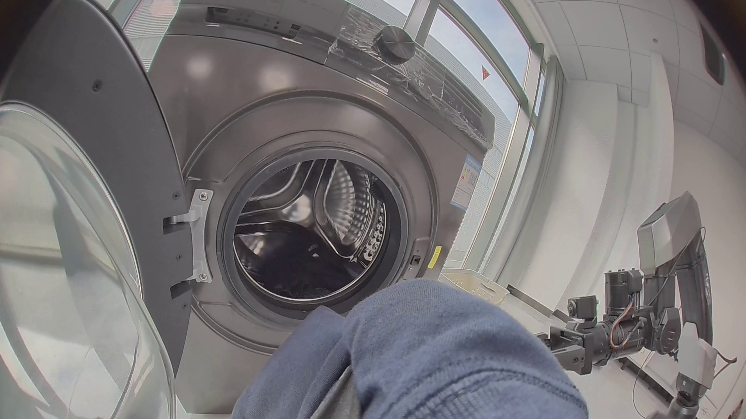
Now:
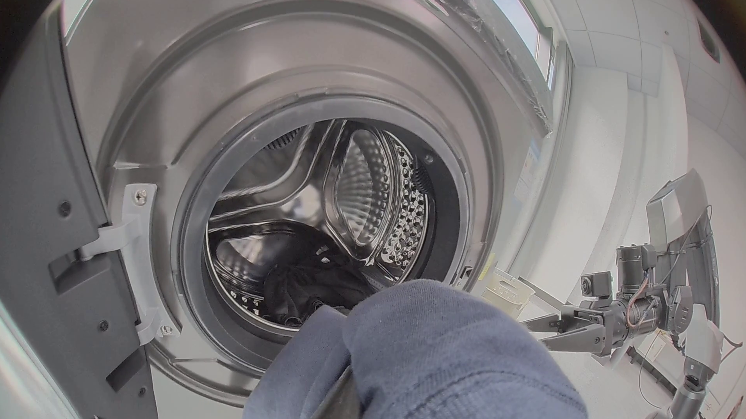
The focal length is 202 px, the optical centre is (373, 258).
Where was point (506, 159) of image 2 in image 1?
[441, 175]
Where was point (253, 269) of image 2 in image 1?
[256, 260]
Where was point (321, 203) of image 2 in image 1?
[312, 209]
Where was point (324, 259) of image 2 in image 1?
[315, 254]
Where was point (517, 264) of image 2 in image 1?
[506, 271]
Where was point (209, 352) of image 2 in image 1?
[228, 299]
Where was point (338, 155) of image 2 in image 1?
[325, 175]
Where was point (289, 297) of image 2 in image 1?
[284, 280]
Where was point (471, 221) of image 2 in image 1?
[413, 221]
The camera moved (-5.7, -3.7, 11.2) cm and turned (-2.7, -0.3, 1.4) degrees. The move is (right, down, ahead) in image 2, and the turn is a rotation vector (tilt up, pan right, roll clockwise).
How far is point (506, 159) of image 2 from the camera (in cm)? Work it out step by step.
Match in image 1: (441, 175)
Lens distortion: too large to triangulate
Depth: about 22.4 cm
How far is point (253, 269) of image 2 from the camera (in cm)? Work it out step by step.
Match in image 1: (256, 260)
Lens distortion: too large to triangulate
Depth: about 42.6 cm
